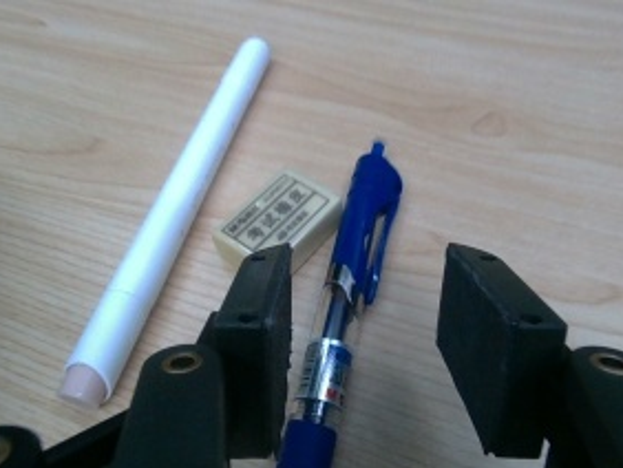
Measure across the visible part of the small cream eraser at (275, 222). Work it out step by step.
Physical size ≈ 2.3 cm
Opposite edges: (254, 199), (308, 257)
Apparent size = sqrt((308 - 254)^2 + (257 - 199)^2) = 79 px
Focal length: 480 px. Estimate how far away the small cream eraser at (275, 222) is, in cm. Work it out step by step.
Distance from the camera = focal length * physical size / apparent size = 480 * 2.3 / 79 = 14.0 cm
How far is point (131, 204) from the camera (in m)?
0.157
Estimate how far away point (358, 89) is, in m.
0.187
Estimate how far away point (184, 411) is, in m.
0.060
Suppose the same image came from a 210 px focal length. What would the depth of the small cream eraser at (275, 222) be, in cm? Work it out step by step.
Distance from the camera = focal length * physical size / apparent size = 210 * 2.3 / 79 = 6.1 cm
